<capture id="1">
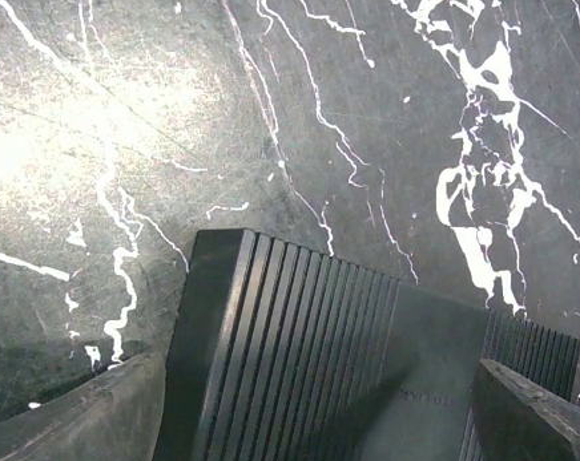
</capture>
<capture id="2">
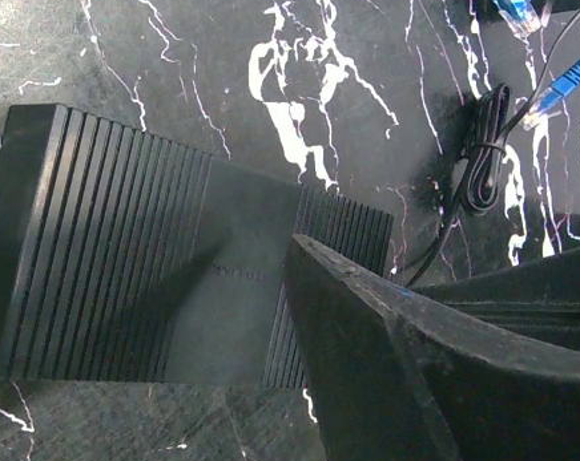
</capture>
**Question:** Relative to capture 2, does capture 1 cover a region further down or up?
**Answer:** Up.

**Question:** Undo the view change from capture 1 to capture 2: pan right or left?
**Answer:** Left.

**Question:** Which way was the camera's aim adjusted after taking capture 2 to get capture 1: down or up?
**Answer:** Up.

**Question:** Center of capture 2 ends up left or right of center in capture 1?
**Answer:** Right.

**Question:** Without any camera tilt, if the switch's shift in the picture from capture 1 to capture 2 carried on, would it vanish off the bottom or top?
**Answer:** Top.

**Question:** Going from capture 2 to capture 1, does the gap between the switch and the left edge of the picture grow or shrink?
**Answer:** Grow.

